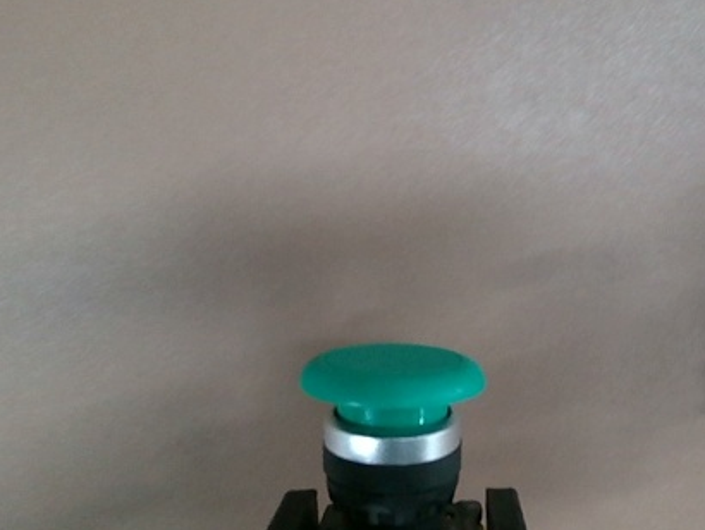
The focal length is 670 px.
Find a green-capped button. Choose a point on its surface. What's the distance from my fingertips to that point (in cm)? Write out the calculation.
Where the fingertips would meet: pixel (400, 523), depth ~ 16.4 cm
Green-capped button: pixel (392, 389), depth ~ 13.2 cm
Ahead = object depth - fingertip depth = 13.2 - 16.4 = -3.2 cm
Right of the fingertips ~ 0.1 cm
Down from the fingertips ~ -3.8 cm
Straight-line distance = sqrt(ahead**2 + right**2 + down**2) = sqrt((-3.2)**2 + 0.1**2 + (-3.8)**2) = 5.0 cm
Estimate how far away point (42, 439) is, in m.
0.215
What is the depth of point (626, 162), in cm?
19.8
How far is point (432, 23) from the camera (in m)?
0.192
